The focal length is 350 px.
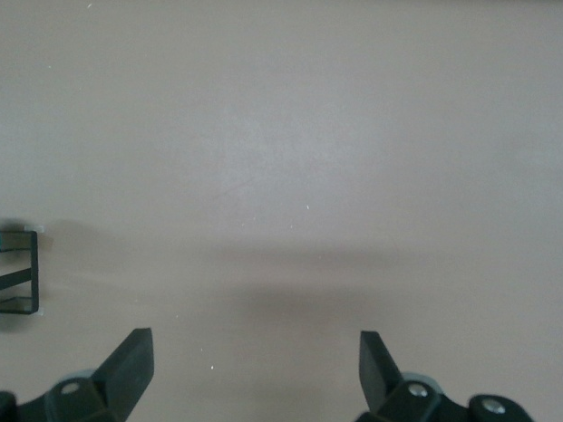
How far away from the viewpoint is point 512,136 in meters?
0.526

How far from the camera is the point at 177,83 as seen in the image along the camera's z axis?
21.02 inches

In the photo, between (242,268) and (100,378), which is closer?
(100,378)

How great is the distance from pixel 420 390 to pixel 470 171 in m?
0.508

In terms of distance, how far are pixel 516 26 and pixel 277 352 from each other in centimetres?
61.5

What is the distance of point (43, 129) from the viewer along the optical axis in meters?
0.543

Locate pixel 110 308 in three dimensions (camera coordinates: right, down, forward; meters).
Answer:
(-0.274, 0.156, 0.559)

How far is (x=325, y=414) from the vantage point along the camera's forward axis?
1.840 ft

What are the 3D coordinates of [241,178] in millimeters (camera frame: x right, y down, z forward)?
(-61, -49, 541)

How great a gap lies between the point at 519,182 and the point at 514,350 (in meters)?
0.265

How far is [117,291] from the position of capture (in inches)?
21.92

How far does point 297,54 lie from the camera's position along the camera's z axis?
527mm

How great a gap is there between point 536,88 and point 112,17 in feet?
2.130

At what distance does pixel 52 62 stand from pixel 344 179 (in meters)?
0.485

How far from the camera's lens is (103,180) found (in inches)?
21.50

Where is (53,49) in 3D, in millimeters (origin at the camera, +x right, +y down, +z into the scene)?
(-349, -248, 535)

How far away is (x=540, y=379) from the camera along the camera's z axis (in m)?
0.548

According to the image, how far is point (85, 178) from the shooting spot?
1.794 feet

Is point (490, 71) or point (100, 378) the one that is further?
point (490, 71)

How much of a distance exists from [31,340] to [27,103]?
1.238 feet
